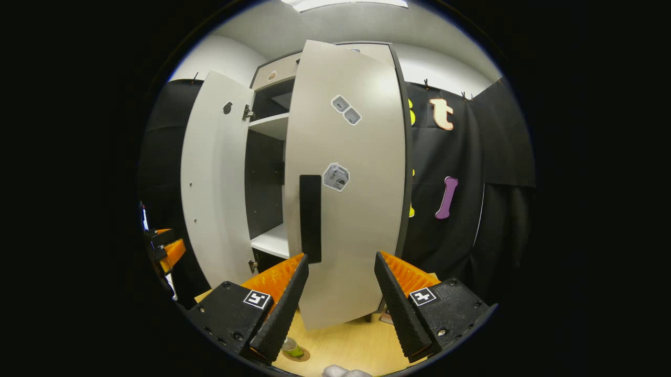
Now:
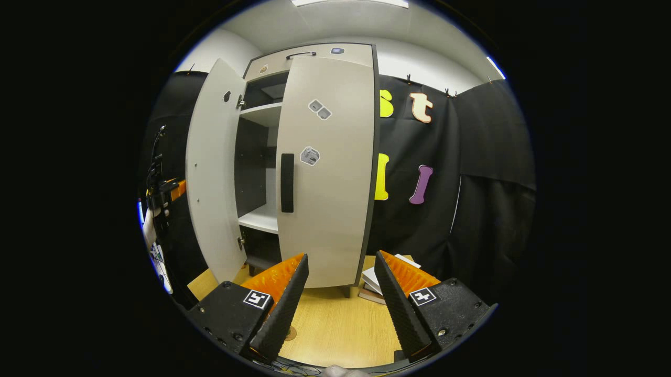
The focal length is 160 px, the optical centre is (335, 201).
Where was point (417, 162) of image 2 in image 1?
[443, 174]
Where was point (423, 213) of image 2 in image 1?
[448, 227]
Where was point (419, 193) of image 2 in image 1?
[445, 207]
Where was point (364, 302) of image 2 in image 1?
[385, 326]
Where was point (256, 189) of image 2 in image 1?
[271, 208]
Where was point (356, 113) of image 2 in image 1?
[383, 120]
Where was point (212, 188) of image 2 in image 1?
[219, 208]
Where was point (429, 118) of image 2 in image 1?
[451, 125]
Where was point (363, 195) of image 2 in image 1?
[395, 219]
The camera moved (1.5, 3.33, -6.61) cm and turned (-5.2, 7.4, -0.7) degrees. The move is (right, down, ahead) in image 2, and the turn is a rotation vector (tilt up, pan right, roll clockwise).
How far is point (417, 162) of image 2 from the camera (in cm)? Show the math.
Match in image 1: (443, 174)
Lens distortion: too large to triangulate
Depth ≈ 89.2 cm
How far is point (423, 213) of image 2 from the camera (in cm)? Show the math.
Match in image 1: (448, 227)
Lens distortion: too large to triangulate
Depth ≈ 98.1 cm
